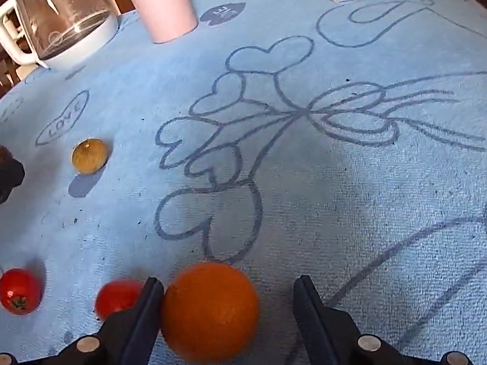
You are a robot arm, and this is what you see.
1. Reading the photo row by row from the top, which of the small tan fruit at (x=89, y=155) or the orange at (x=209, y=312) would you reach first?
the small tan fruit
2. To pass between the orange at (x=209, y=312) and the small tan fruit at (x=89, y=155) without going around either, which side of the small tan fruit at (x=89, y=155) should the fingers skim past, left or right?
right
3. A vertical line starts at the photo's centre and slides sideways. To reach a side edge without ever crossing the small tan fruit at (x=89, y=155), which way should it slide, right or left?
right
4. If a banner gradually covered the image from the top down, which of the orange at (x=209, y=312) or the small tan fruit at (x=89, y=155) would be hidden first?
the small tan fruit
